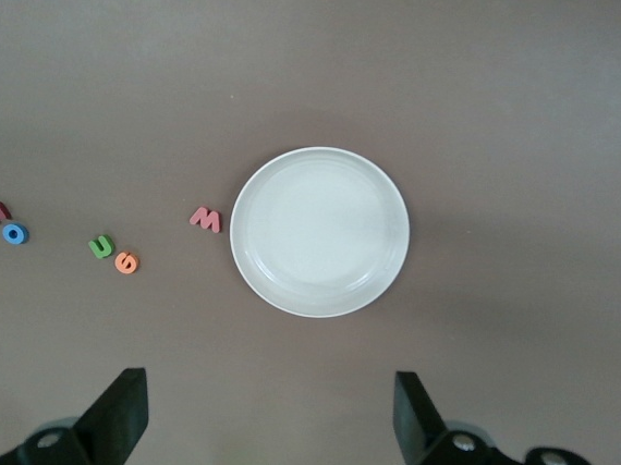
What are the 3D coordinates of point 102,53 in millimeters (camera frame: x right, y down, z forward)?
(-221, -191, 439)

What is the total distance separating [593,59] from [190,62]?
1.376 ft

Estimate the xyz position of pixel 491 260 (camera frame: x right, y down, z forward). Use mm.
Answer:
(214, 33, 500)

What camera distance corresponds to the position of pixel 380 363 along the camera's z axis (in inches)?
21.42

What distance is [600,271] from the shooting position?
0.502 meters

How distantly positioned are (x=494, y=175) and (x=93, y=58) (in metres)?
0.455

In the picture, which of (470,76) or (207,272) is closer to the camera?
(470,76)

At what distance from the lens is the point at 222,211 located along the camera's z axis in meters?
0.488

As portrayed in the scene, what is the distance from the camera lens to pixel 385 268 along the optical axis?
488 millimetres

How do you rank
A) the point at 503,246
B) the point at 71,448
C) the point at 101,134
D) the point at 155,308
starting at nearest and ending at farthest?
the point at 71,448 → the point at 101,134 → the point at 503,246 → the point at 155,308

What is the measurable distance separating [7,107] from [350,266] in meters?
0.427

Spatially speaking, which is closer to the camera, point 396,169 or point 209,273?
point 396,169

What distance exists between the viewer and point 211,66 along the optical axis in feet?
1.449

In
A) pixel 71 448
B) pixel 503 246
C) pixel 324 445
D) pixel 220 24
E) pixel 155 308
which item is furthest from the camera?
pixel 324 445

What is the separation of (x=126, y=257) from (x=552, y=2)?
53.8 cm

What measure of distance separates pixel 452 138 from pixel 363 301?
8.17 inches

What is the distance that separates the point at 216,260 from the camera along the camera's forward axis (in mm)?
507

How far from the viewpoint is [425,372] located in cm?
54.7

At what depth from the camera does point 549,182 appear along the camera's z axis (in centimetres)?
47.2

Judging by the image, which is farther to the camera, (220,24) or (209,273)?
(209,273)

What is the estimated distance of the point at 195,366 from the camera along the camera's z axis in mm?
552

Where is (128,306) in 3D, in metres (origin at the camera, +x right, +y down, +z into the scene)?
(-0.231, 0.094, 0.528)

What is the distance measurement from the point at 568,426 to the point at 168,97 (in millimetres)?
652
